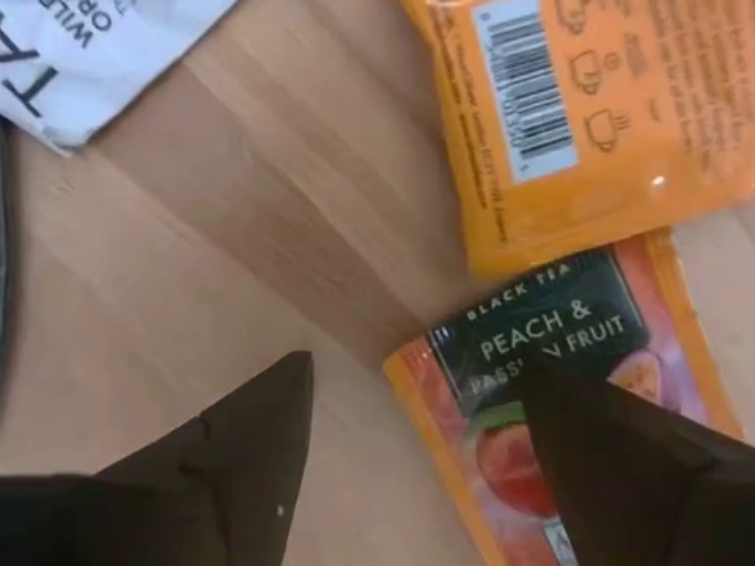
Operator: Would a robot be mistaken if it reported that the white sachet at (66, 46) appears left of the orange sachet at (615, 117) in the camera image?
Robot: no
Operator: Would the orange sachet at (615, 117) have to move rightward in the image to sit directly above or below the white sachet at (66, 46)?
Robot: no
